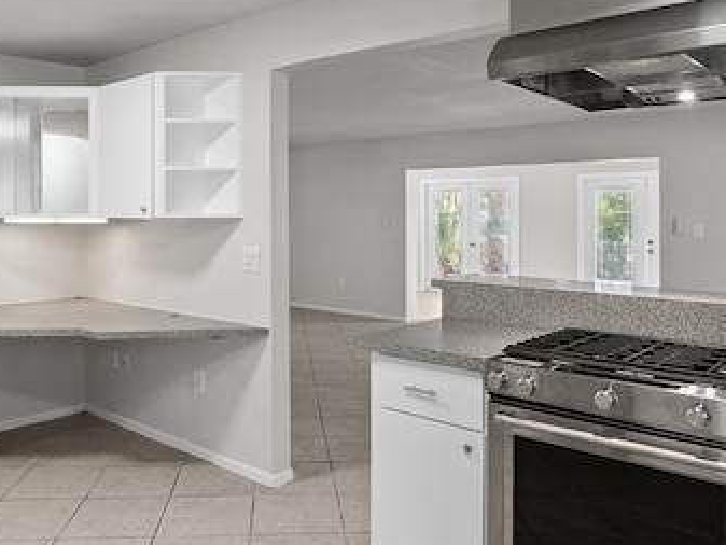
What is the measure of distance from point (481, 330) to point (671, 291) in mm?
688

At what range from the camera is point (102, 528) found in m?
3.01

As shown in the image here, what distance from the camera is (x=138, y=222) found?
4.31 metres

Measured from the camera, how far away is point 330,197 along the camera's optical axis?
32.7 ft

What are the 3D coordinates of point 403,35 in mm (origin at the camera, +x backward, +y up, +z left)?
(-2988, 956, -158)

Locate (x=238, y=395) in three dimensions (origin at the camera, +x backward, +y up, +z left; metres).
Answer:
(-3.75, -0.64, 0.66)

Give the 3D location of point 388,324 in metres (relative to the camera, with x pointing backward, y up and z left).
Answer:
(-9.04, -0.64, -0.30)

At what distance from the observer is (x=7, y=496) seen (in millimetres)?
3332

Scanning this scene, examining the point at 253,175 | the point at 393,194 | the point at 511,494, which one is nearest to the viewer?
the point at 511,494

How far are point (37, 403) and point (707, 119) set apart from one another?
619 centimetres

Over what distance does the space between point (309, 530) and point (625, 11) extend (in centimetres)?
228

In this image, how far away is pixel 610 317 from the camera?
105 inches

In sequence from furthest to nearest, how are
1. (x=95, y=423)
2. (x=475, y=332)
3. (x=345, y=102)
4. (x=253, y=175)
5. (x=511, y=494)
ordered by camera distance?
(x=345, y=102)
(x=95, y=423)
(x=253, y=175)
(x=475, y=332)
(x=511, y=494)

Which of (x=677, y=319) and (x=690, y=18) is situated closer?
(x=690, y=18)

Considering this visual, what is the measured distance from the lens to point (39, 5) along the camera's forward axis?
10.9 ft

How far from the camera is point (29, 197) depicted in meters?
3.97

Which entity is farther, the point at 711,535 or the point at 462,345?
the point at 462,345

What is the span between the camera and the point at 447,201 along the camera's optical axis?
9.80 meters

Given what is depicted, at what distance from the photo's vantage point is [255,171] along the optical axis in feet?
11.8

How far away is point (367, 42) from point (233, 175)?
39.2 inches

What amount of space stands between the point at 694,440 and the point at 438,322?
131 cm

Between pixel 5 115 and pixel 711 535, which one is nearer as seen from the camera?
pixel 711 535

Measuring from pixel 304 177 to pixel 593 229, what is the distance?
3936 millimetres
